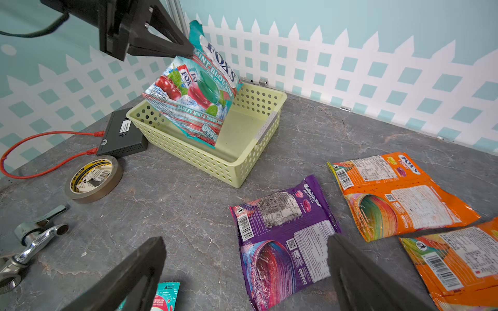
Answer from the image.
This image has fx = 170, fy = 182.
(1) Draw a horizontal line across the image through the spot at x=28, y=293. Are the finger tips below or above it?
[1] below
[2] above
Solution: 2
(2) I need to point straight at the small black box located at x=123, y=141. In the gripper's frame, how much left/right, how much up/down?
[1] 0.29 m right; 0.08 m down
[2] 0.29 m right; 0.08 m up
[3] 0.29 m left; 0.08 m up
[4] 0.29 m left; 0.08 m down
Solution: 4
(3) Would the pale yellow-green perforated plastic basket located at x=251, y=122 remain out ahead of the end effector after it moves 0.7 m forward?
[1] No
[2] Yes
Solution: 1
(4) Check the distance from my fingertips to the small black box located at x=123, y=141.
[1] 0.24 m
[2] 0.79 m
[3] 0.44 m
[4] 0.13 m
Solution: 3
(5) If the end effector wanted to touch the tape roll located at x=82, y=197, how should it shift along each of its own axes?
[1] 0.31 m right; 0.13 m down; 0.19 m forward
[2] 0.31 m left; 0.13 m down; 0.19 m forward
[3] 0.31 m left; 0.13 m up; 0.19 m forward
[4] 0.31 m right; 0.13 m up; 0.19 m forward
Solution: 2
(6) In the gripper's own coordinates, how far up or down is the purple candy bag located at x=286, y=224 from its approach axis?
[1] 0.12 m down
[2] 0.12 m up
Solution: 1
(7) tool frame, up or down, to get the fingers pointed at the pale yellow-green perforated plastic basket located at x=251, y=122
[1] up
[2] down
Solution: 2
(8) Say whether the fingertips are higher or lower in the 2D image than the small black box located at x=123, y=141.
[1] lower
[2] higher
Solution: 1
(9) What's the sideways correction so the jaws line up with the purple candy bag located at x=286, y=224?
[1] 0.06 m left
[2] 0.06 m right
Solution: 2
